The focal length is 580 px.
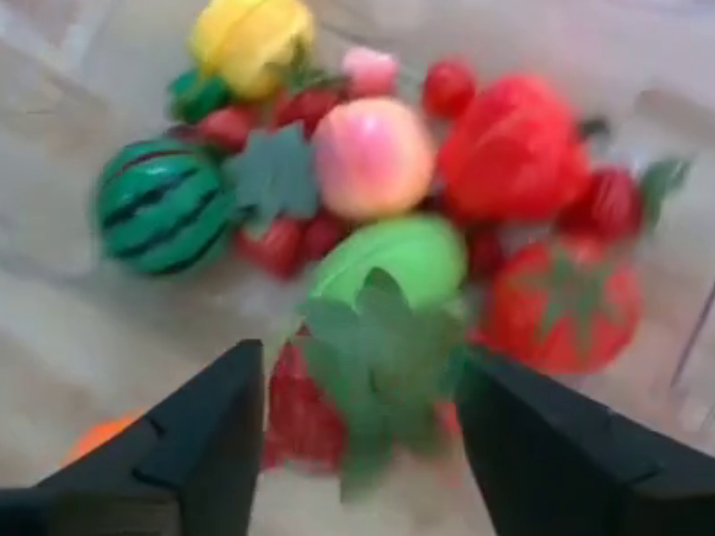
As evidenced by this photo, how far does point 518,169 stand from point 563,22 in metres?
0.104

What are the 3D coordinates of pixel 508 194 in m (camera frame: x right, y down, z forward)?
(0.059, -0.029, 0.231)

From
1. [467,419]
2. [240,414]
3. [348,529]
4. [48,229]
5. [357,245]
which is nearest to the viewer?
[240,414]

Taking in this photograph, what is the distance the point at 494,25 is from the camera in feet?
0.941

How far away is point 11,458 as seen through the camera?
0.285 m

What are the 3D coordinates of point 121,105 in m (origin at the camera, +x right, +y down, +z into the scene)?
(-0.128, -0.088, 0.306)

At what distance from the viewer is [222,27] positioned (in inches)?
9.97

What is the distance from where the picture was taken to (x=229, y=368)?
9.1cm

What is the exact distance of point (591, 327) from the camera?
213mm

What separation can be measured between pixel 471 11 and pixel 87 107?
20.8cm

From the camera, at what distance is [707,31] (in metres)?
0.274

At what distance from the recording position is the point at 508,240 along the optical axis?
0.261 meters

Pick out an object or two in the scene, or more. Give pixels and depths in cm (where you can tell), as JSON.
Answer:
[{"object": "red strawberry", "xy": [350, 393]}, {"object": "striped melon", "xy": [165, 206], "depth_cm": 23.0}, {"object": "tomato", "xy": [561, 300], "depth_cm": 21.5}]

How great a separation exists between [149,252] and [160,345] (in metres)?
0.069

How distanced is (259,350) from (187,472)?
43 mm

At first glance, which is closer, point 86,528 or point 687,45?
point 86,528

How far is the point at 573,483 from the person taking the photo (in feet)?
0.230

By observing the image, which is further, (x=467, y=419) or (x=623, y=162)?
(x=623, y=162)
